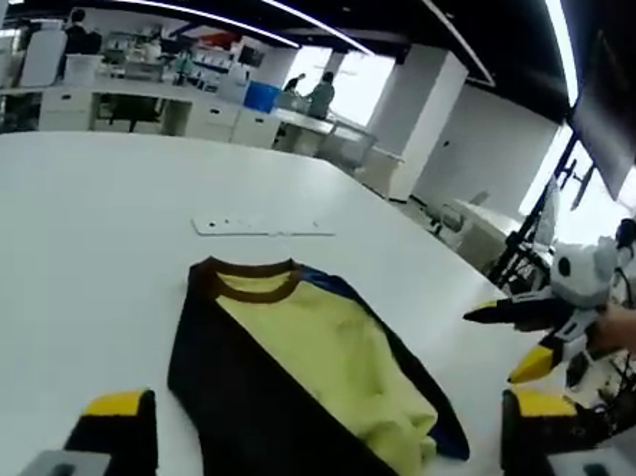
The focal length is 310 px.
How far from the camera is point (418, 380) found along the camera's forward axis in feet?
0.91

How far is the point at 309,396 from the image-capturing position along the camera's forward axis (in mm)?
217

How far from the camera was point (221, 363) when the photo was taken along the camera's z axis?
236 mm

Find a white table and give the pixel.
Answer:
(12, 261)

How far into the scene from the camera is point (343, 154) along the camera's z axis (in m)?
2.82

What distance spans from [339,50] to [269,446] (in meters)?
7.24

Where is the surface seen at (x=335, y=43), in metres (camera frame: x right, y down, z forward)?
(0.352, -4.434, 5.841)

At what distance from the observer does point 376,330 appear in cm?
31.9

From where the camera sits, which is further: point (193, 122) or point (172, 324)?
point (193, 122)

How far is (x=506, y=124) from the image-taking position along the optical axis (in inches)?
162.21

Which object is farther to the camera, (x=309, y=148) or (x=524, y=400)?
(x=309, y=148)

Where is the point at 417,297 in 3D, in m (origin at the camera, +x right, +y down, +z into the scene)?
(0.180, 0.106, 0.523)

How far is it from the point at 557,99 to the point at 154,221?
5110mm

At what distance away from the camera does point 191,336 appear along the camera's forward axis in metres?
0.26

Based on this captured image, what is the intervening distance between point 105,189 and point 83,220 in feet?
0.38

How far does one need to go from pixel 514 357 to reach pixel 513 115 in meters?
5.15

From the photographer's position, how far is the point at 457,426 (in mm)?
250
